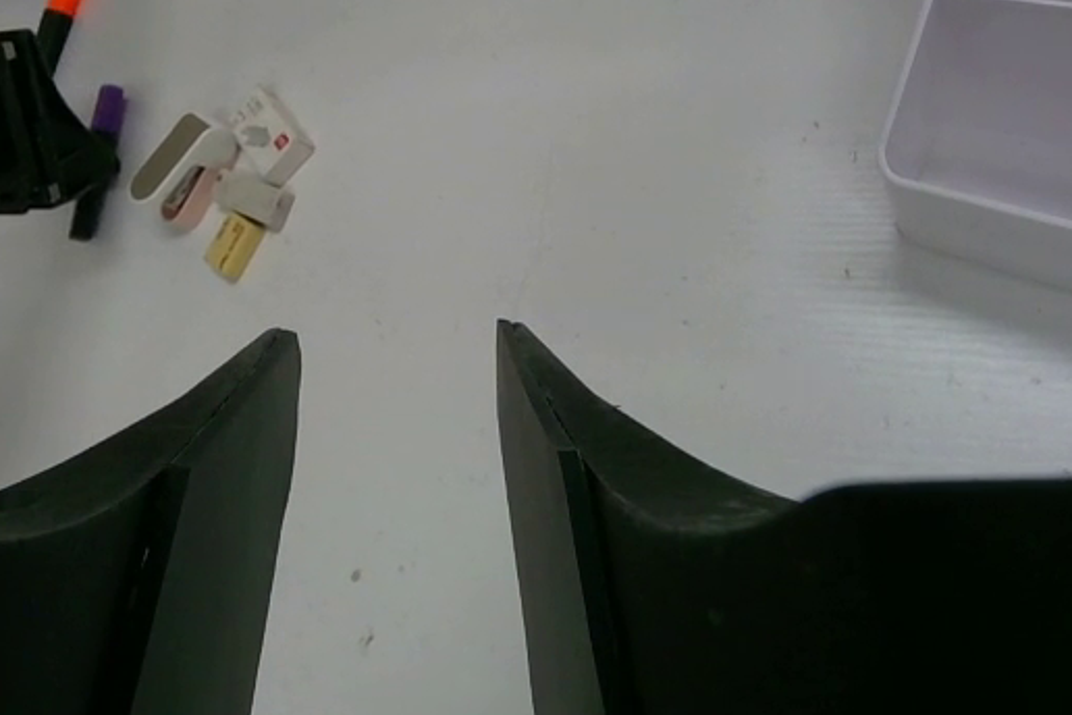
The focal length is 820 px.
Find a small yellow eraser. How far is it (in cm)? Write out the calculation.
Position in the image: (235, 246)
Edges: (219, 273), (248, 220)
Span in pixels = sqrt((248 - 219)^2 + (273 - 220)^2) = 60 px
Real span: about 3.3 cm
Depth = focal length * real span / span in pixels = 820 * 3.3 / 60 = 45.1 cm
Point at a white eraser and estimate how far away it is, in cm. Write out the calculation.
Position in the image: (271, 138)
Edges: (246, 155), (294, 119)
Span in pixels = sqrt((294 - 246)^2 + (155 - 119)^2) = 60 px
Real span: about 3.5 cm
Depth = focal length * real span / span in pixels = 820 * 3.5 / 60 = 47.8 cm
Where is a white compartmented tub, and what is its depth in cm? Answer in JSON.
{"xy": [983, 156], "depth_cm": 27.5}
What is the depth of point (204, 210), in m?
0.485
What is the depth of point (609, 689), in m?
0.063
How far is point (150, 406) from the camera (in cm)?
46.8
